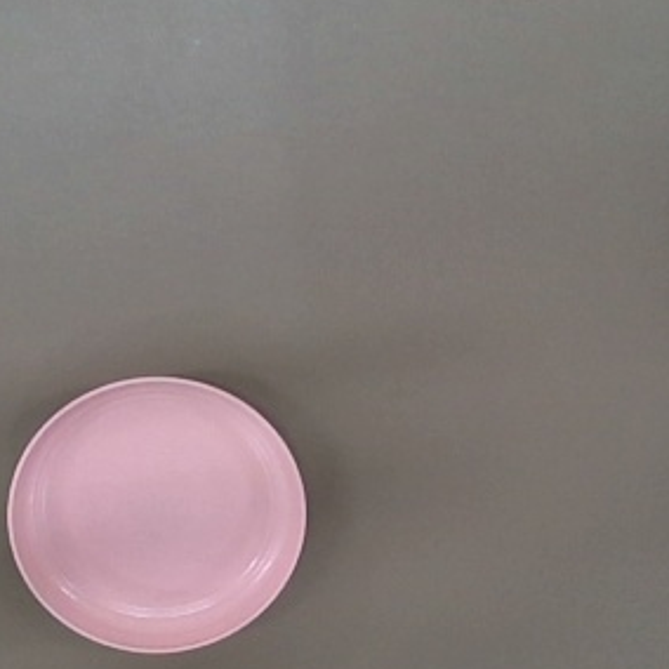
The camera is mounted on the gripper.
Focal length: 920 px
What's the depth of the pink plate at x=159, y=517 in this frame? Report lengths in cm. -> 63.0 cm
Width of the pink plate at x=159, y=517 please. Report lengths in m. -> 0.197 m
